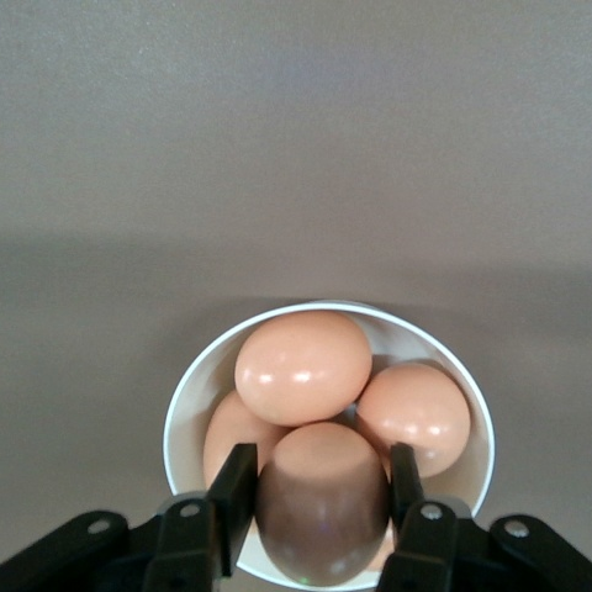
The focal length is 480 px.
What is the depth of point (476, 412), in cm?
17.8
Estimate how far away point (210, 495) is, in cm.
12.5
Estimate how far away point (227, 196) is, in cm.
18.9
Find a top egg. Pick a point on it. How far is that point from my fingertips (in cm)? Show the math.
Where the fingertips would meet: pixel (325, 471), depth: about 16.4 cm
Top egg: pixel (302, 364), depth: about 16.1 cm
Forward = object depth - fingertip depth = 16.1 - 16.4 = -0.3 cm
Right of the fingertips: about -0.7 cm
Down from the fingertips: about -3.7 cm
Straight-line distance = sqrt(forward^2 + right^2 + down^2) = sqrt((-0.3)^2 + (-0.7)^2 + (-3.7)^2) = 3.8 cm
